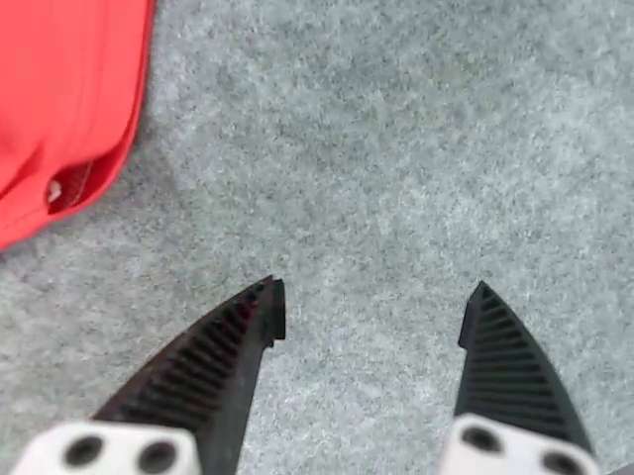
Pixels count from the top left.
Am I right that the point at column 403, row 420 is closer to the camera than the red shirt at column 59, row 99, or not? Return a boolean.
False

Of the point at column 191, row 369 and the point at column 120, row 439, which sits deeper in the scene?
The point at column 191, row 369.

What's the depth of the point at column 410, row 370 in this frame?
16.9 centimetres.

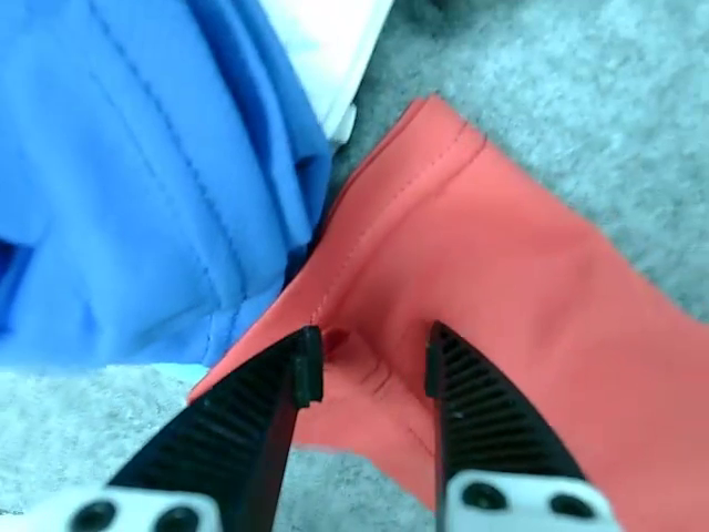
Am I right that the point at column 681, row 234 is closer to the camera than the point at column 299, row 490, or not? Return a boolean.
True

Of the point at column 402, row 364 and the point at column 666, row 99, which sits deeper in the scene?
The point at column 402, row 364.

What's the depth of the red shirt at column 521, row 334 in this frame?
14.5 centimetres.

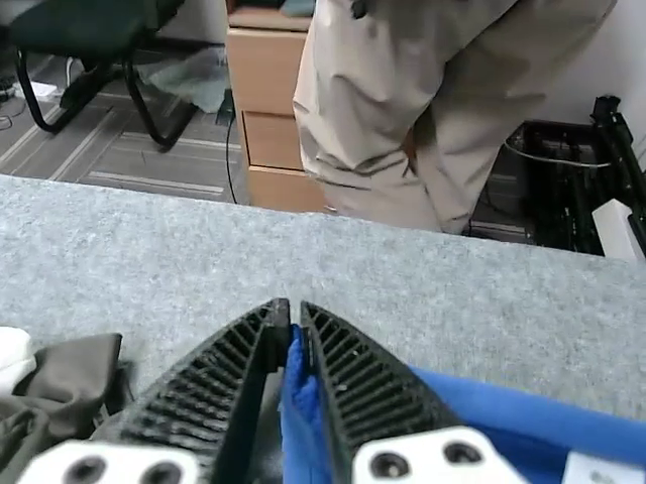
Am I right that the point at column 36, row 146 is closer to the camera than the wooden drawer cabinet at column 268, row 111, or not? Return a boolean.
False

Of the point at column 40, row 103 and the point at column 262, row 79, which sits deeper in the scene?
The point at column 40, row 103.

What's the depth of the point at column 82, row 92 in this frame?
171.7 centimetres.

